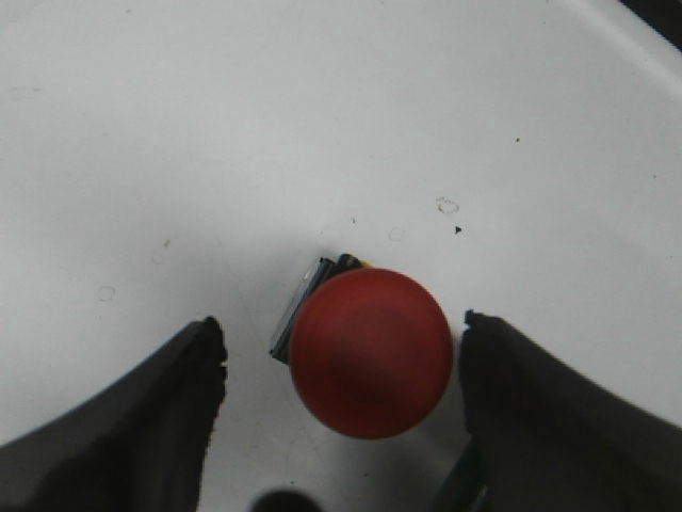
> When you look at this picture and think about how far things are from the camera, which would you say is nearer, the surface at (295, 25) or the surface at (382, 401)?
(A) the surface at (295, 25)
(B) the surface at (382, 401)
B
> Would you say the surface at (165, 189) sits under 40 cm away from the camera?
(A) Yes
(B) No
A
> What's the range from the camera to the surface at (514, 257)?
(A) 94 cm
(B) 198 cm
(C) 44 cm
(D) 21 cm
D
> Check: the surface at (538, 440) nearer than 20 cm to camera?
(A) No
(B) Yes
B
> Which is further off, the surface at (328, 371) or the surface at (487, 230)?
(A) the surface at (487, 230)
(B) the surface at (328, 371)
A
